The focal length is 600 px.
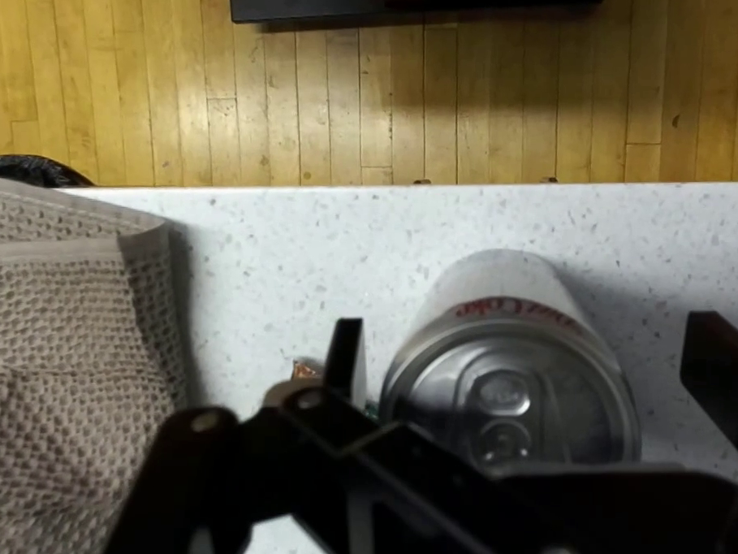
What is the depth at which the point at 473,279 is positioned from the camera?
168 mm

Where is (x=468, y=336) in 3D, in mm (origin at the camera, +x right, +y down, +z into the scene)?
(21, 13, 125)

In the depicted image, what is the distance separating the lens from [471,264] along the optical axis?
0.200m

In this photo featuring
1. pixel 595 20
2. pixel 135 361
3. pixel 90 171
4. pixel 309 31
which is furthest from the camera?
pixel 90 171

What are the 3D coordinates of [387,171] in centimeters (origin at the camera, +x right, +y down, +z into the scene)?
(3.7, -20.2, 114.7)

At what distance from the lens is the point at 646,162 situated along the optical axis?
1.004 m

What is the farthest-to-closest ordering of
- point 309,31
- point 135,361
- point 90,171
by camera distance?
point 90,171, point 309,31, point 135,361

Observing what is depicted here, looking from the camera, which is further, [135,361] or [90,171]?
[90,171]

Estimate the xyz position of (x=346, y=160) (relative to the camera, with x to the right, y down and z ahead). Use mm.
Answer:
(-43, -226, 1163)

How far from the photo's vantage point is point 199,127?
1215 millimetres

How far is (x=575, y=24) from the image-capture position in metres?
0.996

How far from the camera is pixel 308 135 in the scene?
1169mm

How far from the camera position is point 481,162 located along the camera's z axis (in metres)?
1.092

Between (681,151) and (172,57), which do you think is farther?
(172,57)

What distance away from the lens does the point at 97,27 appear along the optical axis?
3.938 feet

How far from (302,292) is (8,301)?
11.8 centimetres

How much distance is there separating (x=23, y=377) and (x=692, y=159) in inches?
40.81

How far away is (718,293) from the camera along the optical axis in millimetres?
216

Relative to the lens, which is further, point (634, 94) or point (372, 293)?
point (634, 94)

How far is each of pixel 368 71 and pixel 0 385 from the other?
975 millimetres

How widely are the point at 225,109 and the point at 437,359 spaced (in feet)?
3.807

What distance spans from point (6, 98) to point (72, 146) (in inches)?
6.34

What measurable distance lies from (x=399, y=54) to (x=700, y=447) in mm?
987
